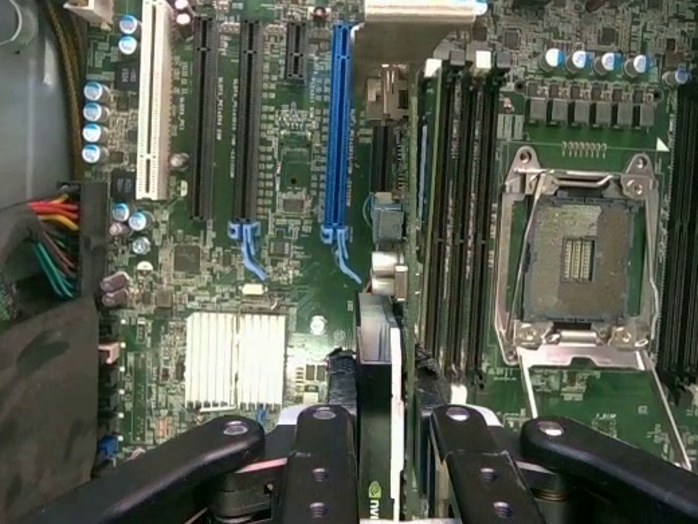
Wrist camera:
How wide does the CPU socket measure?
=> ~0.075 m
What's the z-distance of the gpu from the camera?
=> ~0.137 m
